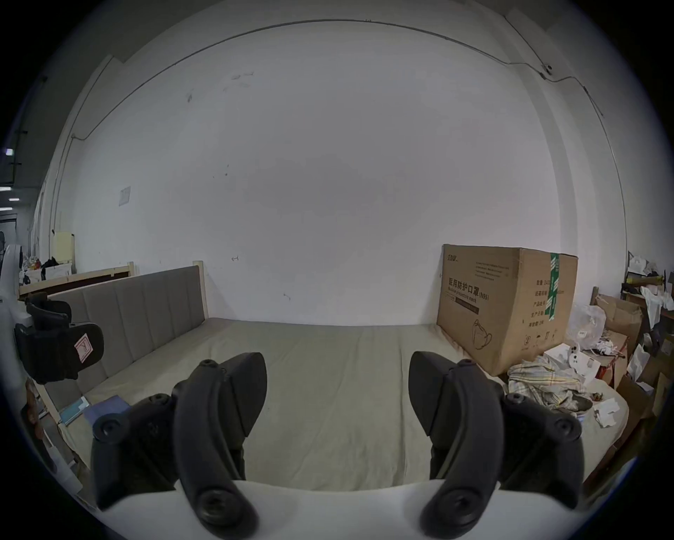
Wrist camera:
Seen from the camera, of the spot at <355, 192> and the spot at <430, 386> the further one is the spot at <355, 192>.
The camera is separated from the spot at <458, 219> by 105.7 cm.
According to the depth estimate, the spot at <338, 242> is 109.4 cm from the camera.
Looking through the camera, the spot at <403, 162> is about 102.1 cm away.
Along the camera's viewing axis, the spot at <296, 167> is 104.0 cm out.
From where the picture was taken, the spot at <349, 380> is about 63.0 cm away.
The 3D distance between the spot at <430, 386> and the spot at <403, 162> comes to 121.6 cm.
